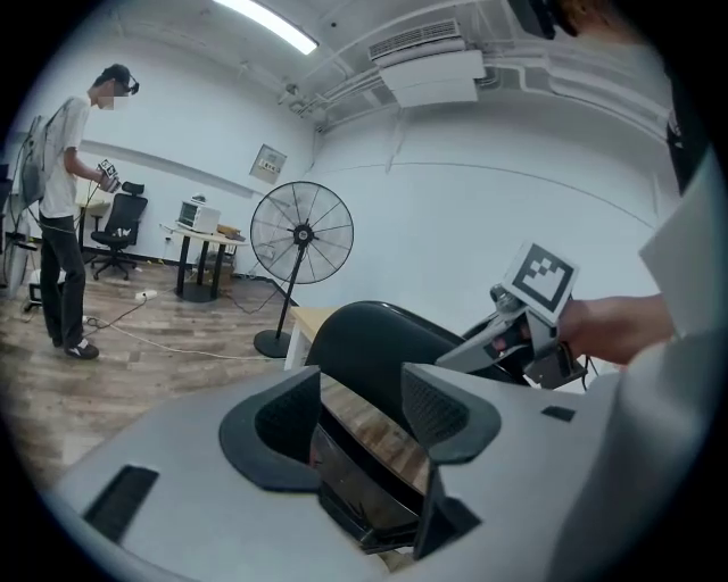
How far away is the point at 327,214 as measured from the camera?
1.231 metres

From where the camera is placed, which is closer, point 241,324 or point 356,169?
point 241,324

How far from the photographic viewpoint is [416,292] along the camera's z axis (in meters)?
1.423

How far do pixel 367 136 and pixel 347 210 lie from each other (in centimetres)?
169.1

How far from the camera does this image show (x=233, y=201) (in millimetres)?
2181

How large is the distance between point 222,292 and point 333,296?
1514 mm

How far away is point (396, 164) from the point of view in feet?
5.432

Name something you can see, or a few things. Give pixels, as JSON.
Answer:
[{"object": "curved backrest", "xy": [371, 347]}, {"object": "folded seat", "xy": [358, 483]}]

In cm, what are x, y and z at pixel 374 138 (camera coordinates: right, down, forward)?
(17.5, -202.0, 187.9)

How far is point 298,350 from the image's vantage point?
2.264 ft

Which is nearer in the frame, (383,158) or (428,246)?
(428,246)

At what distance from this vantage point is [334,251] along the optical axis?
4.387 feet

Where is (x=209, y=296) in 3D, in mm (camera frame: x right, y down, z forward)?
(-1831, 106, 1671)

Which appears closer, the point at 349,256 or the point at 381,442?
the point at 381,442

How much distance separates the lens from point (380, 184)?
1750 millimetres

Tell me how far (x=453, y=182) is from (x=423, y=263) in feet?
2.619

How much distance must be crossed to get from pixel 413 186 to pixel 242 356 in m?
2.155

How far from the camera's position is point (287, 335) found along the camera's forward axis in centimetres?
163.8
